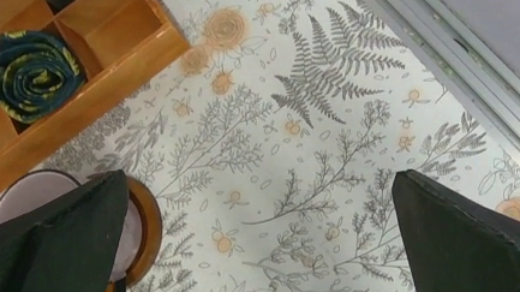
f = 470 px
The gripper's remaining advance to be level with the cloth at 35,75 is 23.8 centimeters.
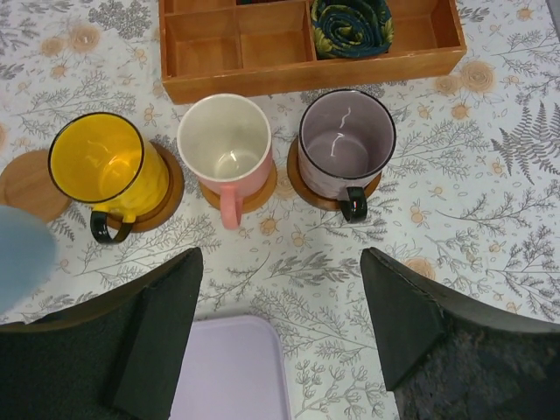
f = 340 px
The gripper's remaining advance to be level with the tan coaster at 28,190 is 19.0 centimeters.
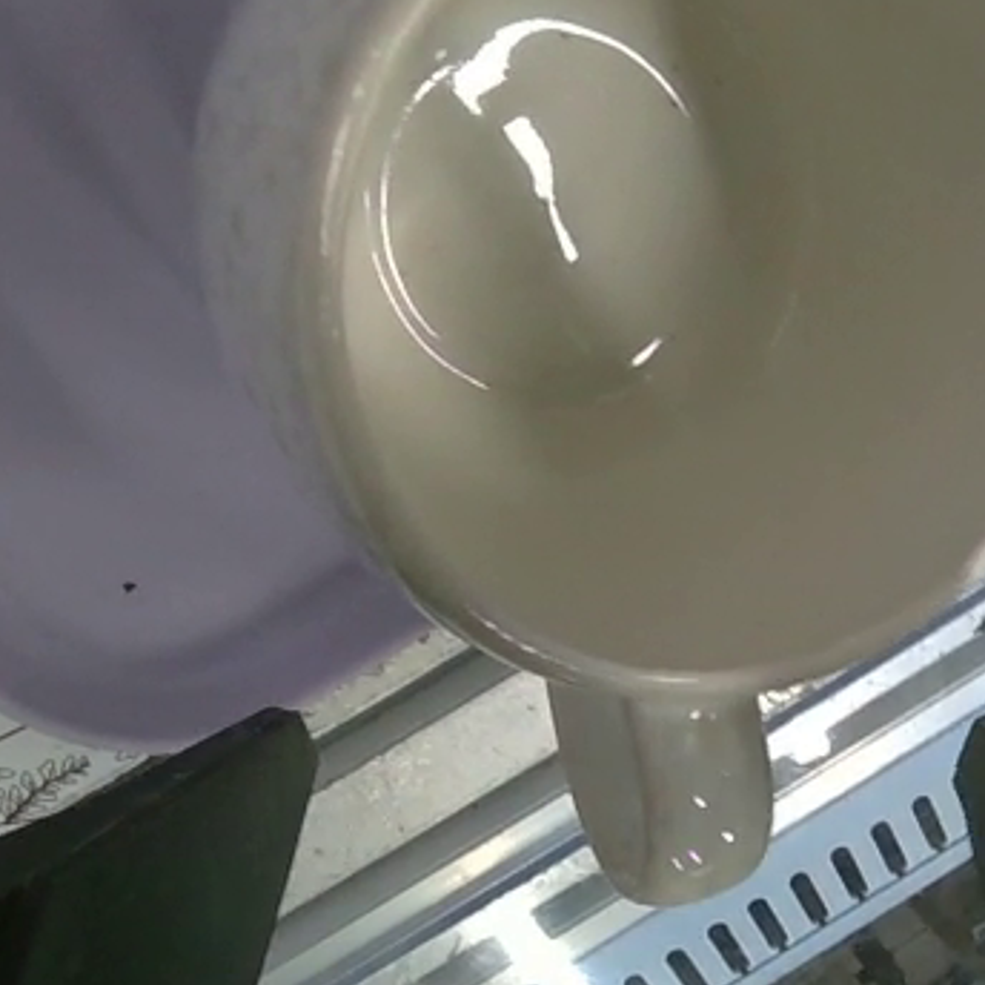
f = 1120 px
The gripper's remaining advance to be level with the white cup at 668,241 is 7.1 centimeters.
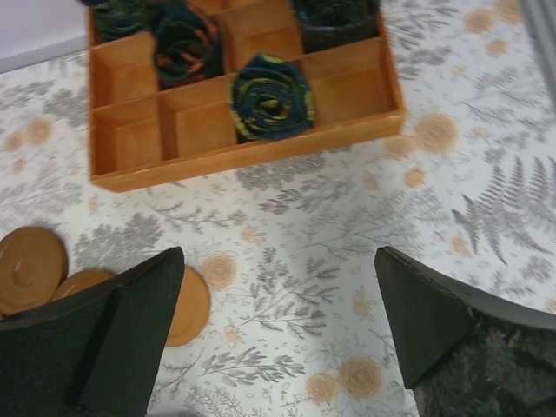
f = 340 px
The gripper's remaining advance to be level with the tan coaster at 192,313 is 7.1 centimeters.
